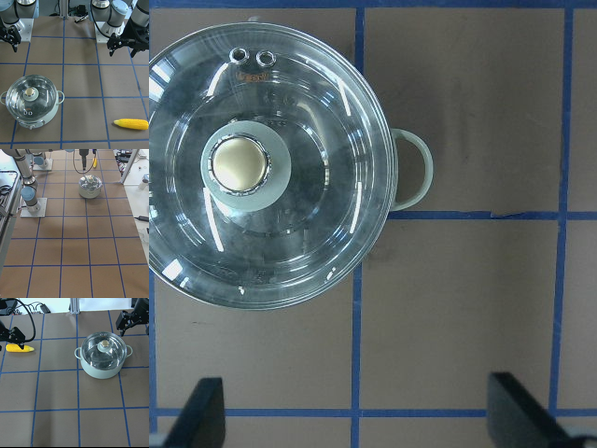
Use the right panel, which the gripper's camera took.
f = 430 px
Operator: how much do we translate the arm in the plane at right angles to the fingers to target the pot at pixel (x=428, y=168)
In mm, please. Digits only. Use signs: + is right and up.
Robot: (79, 86)
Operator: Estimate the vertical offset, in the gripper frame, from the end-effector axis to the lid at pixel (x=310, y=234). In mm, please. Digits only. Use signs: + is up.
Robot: 22
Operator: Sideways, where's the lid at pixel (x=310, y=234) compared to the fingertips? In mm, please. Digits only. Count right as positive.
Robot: -23
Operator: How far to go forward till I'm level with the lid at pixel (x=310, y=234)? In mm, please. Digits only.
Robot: 276
